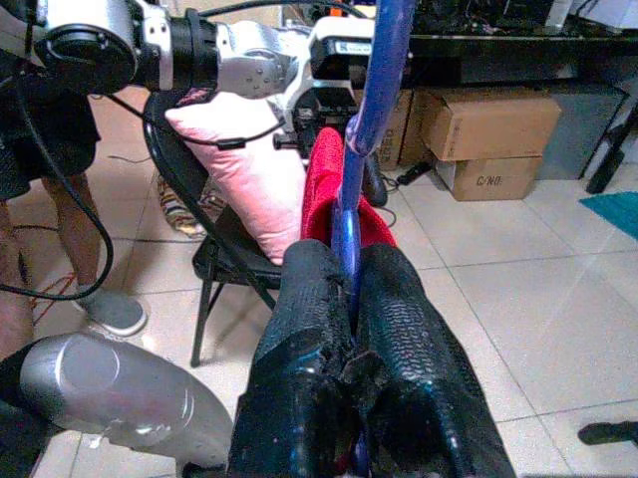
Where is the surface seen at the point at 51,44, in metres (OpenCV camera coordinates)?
(-0.177, -0.128, 0.272)

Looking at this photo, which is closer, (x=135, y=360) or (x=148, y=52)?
(x=148, y=52)

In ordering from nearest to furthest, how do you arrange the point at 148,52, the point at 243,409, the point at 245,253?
the point at 243,409 < the point at 148,52 < the point at 245,253

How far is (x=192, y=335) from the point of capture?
3.693 ft

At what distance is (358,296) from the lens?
7.8 cm

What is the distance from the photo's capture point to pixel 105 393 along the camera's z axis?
361 millimetres

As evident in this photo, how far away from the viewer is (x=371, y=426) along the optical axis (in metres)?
0.060

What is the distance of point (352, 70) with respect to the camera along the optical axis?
306 mm

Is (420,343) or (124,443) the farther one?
(124,443)

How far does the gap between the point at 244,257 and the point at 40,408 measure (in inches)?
21.38

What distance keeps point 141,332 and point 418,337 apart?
120.4cm

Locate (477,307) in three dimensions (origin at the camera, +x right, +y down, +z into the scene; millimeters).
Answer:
(480, 216, 1184)

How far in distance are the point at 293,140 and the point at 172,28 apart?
0.422ft

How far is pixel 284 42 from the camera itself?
0.347m

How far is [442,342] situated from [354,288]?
21mm

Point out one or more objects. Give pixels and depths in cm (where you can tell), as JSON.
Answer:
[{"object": "pink pillow", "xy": [238, 168], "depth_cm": 78.4}, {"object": "blue hanger", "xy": [378, 89]}]

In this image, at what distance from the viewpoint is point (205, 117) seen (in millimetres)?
718

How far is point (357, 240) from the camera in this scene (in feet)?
0.283
